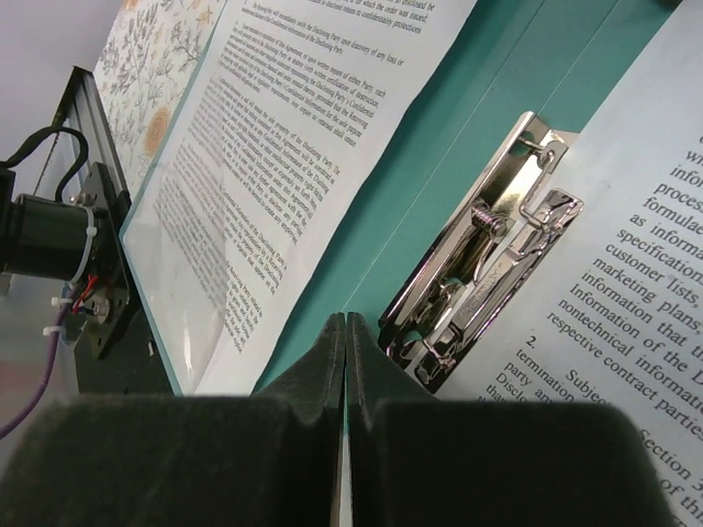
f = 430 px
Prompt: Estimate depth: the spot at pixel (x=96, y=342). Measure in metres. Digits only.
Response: 0.330

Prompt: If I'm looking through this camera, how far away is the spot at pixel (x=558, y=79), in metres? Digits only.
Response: 0.125

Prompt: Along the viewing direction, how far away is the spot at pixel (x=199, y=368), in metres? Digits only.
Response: 0.228

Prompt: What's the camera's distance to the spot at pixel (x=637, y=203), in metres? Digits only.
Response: 0.105

